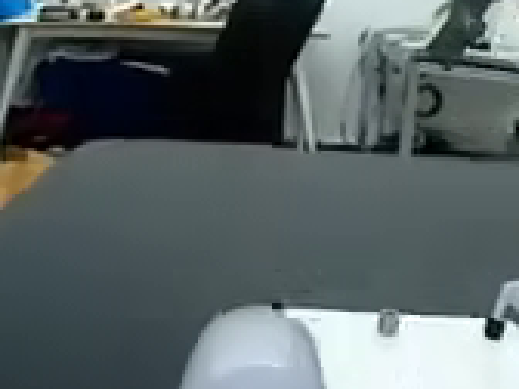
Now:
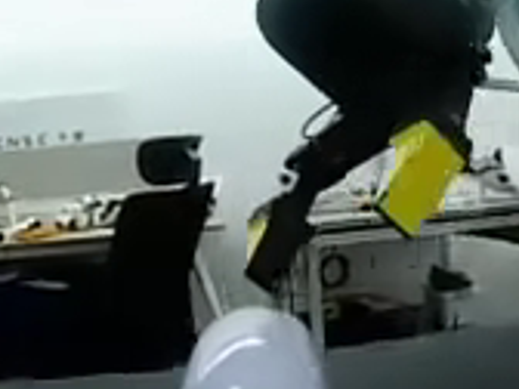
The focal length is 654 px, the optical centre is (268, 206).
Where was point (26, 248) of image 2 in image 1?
[126, 28]
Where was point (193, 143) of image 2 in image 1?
out of view
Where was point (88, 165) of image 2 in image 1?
out of view
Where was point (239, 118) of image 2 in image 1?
out of view
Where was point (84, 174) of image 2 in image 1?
out of view
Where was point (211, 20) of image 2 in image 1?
out of view
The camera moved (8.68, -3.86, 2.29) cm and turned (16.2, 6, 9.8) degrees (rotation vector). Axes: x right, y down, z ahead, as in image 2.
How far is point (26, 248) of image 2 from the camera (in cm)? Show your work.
Same point in image 1: (126, 28)
Lens distortion: too large to triangulate
Estimated depth: about 242.3 cm
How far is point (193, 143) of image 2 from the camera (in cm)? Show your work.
Same point in image 1: out of view, so can't triangulate
Estimated depth: about 201.2 cm
